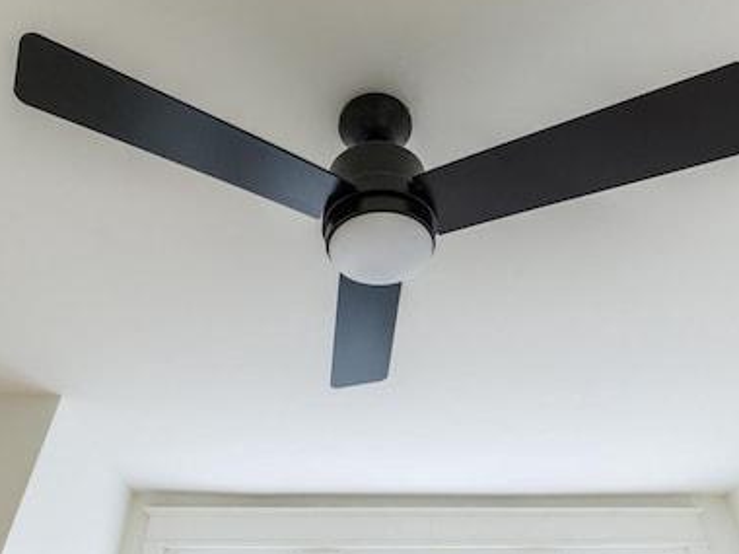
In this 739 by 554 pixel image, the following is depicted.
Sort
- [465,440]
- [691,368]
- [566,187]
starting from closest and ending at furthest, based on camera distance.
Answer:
[566,187] < [691,368] < [465,440]

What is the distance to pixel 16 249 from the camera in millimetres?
1456

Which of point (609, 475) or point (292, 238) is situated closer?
point (292, 238)

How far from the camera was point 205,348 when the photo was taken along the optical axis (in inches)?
71.9

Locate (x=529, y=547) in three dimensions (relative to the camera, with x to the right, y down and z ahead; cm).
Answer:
(73, 122, 277)

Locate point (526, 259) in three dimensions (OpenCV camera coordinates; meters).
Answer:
(0.40, -0.05, 1.51)

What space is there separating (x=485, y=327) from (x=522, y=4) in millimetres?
986

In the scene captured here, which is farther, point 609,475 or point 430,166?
point 609,475

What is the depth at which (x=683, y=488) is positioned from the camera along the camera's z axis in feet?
9.41

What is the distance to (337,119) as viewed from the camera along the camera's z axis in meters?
1.15

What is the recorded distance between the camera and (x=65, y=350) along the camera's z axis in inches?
71.5

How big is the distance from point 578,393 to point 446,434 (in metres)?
0.53

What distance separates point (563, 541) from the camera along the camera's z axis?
278cm

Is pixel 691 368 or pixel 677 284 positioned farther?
pixel 691 368

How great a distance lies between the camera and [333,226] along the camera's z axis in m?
1.02

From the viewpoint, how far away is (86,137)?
118 centimetres

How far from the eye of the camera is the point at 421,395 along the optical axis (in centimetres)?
206

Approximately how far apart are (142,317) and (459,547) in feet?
6.11

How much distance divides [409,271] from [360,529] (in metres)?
2.01

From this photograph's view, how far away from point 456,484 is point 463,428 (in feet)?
2.03

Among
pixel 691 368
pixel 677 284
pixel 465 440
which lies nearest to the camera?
pixel 677 284

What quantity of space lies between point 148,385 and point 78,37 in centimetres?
127

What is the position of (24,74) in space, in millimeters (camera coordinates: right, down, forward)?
(-482, -283, 794)
